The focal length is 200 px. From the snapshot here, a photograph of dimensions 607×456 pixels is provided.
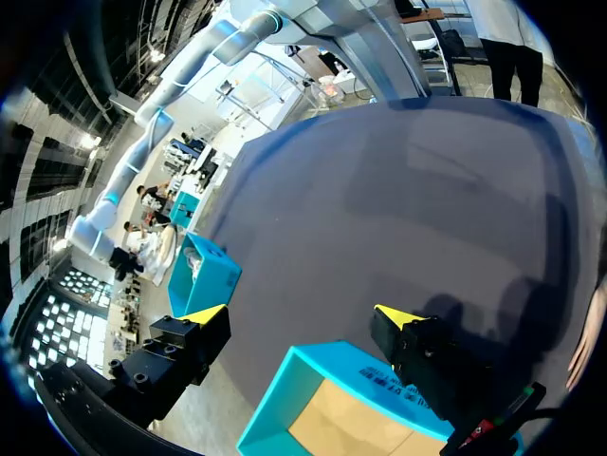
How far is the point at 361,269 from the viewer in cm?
36.6

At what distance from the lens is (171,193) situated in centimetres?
387.7

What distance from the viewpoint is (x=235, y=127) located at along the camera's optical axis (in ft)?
14.489

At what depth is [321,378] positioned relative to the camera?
304 millimetres

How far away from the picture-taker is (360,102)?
1.799 metres

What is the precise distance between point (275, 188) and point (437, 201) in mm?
519

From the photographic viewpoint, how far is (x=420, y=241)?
0.307m

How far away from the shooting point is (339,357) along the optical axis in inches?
9.61

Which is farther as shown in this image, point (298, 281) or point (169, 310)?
point (169, 310)

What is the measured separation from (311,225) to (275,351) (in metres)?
0.326

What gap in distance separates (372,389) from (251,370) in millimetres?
398

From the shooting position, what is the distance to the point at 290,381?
244mm

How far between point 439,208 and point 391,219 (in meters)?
0.100

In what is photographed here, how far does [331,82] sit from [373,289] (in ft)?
8.331

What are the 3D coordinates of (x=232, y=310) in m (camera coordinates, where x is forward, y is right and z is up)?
(0.588, -0.222, -0.249)

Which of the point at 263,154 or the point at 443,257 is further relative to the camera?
the point at 263,154

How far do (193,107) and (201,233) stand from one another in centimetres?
523.8

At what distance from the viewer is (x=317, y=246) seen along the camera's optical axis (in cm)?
46.2

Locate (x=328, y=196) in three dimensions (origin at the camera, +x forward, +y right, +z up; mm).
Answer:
(498, 68, 92)

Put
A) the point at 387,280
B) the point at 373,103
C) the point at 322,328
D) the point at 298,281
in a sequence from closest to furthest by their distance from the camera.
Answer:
the point at 387,280, the point at 322,328, the point at 298,281, the point at 373,103

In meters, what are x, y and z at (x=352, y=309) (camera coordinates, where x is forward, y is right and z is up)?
(0.347, 0.094, -0.142)

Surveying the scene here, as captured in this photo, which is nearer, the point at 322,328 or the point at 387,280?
the point at 387,280

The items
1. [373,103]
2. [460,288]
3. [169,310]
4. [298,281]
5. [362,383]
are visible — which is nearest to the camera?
[362,383]
